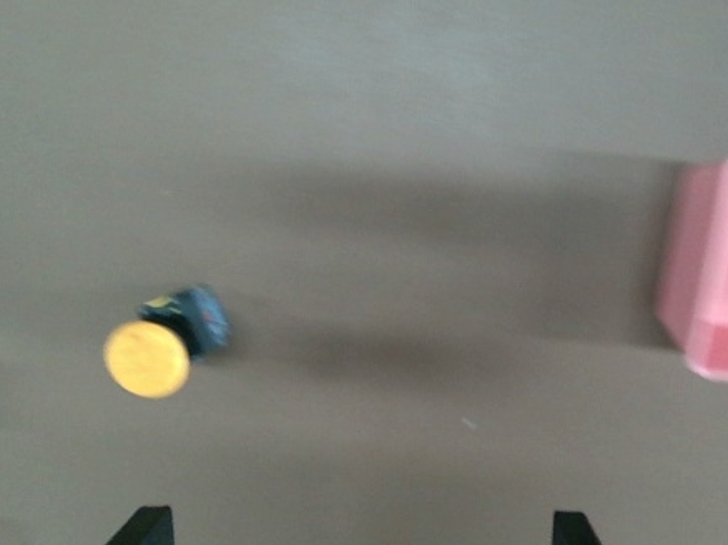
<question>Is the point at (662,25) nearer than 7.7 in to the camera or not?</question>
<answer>No</answer>
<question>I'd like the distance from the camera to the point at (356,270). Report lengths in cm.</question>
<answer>38.3</answer>
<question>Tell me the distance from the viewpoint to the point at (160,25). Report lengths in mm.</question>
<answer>361</answer>
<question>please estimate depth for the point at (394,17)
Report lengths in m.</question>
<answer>0.350</answer>
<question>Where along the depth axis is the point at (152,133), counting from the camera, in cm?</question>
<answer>37.4</answer>
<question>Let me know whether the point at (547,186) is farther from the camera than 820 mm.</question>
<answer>No</answer>
